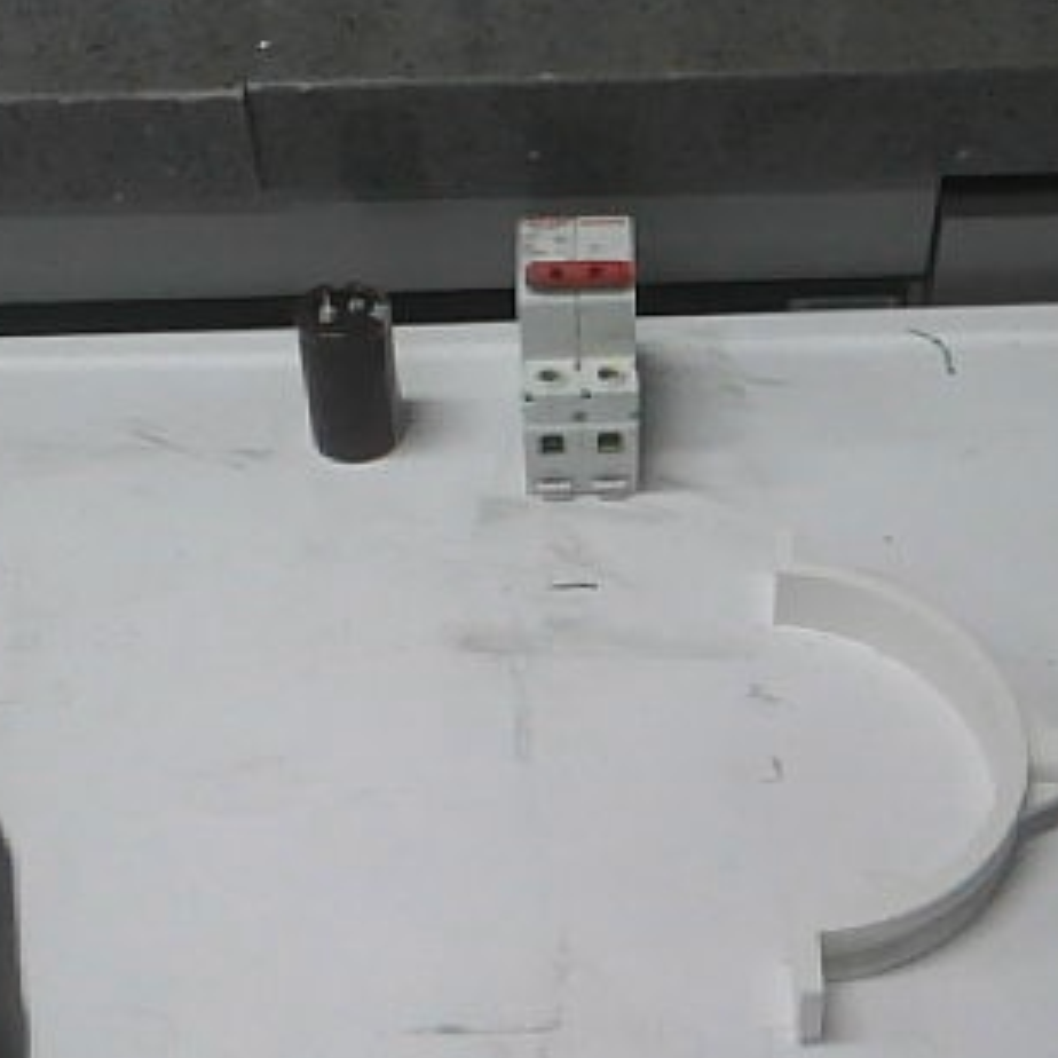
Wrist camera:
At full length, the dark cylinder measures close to 0.057 meters.
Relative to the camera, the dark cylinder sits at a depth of 0.511 meters.
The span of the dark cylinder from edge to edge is 0.028 meters.
